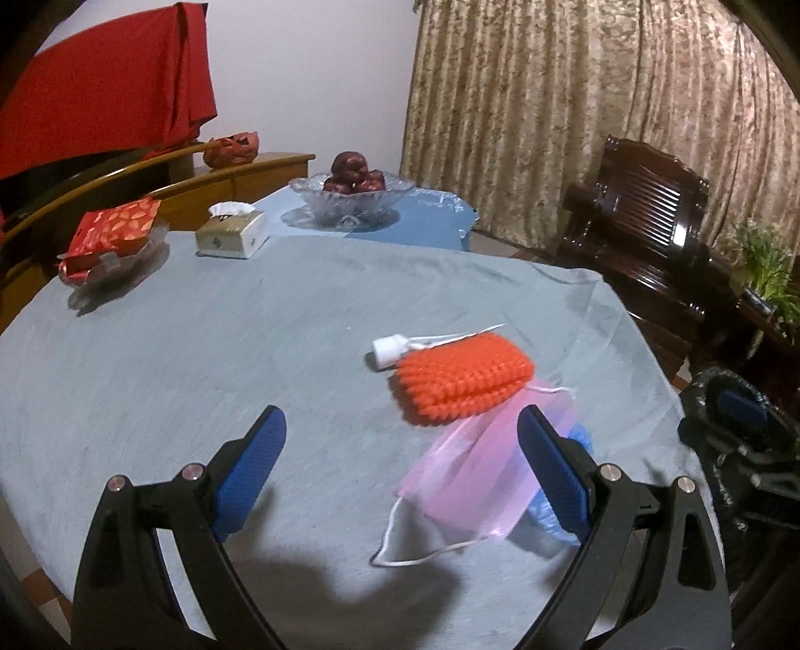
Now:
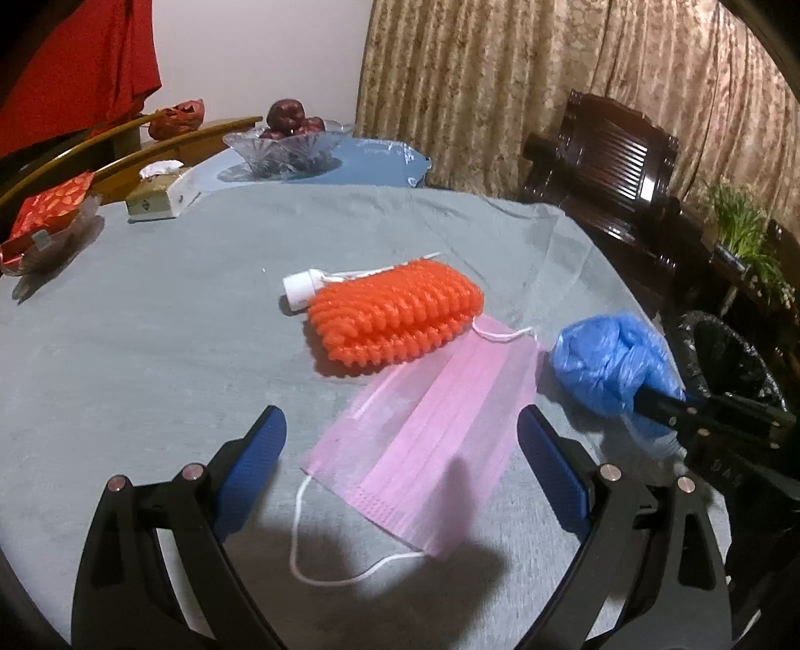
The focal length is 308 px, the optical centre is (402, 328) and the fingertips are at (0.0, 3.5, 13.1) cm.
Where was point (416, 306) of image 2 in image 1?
[487, 376]
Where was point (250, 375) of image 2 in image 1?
[346, 421]
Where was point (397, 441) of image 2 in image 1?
[466, 472]
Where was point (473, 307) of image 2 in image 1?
[527, 375]
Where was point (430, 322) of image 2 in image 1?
[495, 387]
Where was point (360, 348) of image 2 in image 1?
[443, 406]
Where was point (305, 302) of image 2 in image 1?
[391, 362]
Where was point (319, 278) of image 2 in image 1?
[404, 344]
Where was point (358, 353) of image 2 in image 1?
[441, 410]
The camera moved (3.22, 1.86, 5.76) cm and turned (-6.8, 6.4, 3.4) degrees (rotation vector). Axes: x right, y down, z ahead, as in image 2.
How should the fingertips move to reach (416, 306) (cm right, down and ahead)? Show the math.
Match in image 1: (487, 376)
Lens distortion: too large to triangulate
Depth: about 18.7 cm
Right of the camera = (x - centre x) * depth / focal length = (416 - 402) * 18.7 / 308 = 0.9 cm
Down from the camera = (y - centre y) * depth / focal length = (306 - 328) * 18.7 / 308 = -1.3 cm
From the fingertips = (right, down, depth) - fingertips = (0.9, -1.3, 18.7) - (0.0, 3.5, 13.1) = (0.9, -4.8, 5.6) cm
Would the fingertips close on that exact spot? no
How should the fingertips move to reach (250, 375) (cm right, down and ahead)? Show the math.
Match in image 1: (346, 421)
Lens distortion: too large to triangulate
Depth: about 18.3 cm
Right of the camera: about -10.0 cm
Down from the camera: about 3.1 cm
From the fingertips = (right, down, depth) - fingertips = (-10.0, 3.1, 18.3) - (0.0, 3.5, 13.1) = (-10.0, -0.4, 5.2) cm
Would the fingertips close on that exact spot? no
